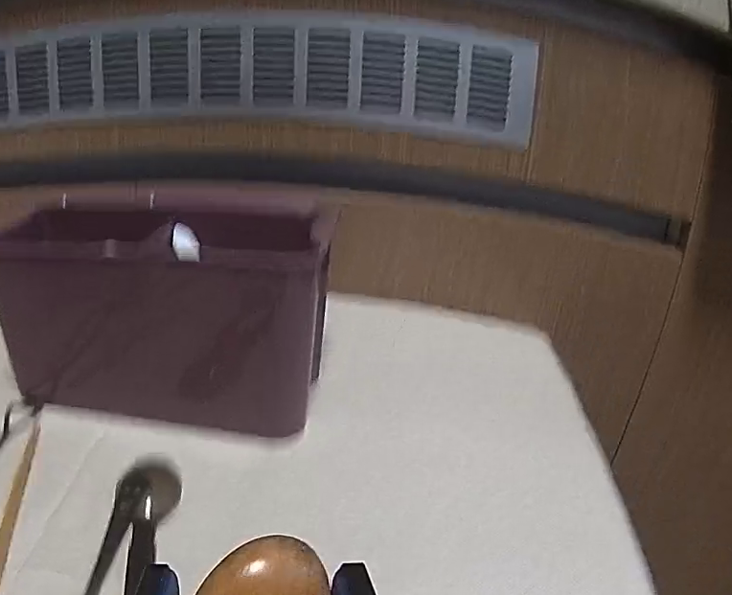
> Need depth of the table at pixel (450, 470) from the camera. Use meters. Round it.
0.30 meters
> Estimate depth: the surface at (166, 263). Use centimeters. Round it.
26 centimeters
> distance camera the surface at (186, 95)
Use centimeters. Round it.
40 centimeters
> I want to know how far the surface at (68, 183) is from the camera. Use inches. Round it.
17 inches
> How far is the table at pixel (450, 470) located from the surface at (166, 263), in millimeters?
178 millimeters
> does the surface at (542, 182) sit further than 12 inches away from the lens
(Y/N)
Y
